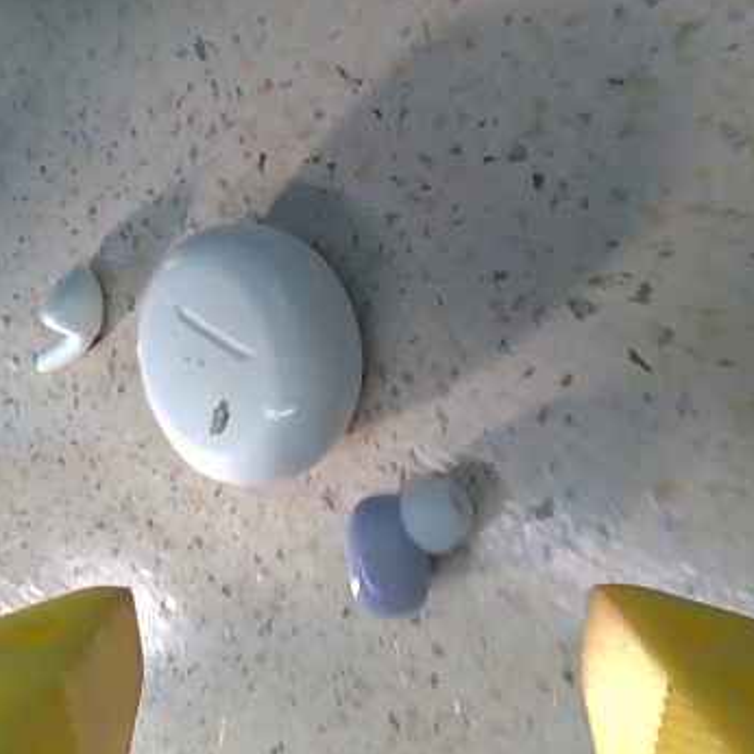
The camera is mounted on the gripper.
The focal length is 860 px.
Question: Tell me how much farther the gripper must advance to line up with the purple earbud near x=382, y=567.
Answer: Estimated 1.7 inches.

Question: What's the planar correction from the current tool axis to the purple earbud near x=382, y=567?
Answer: Move 0.2 inches right and 1.2 inches down.

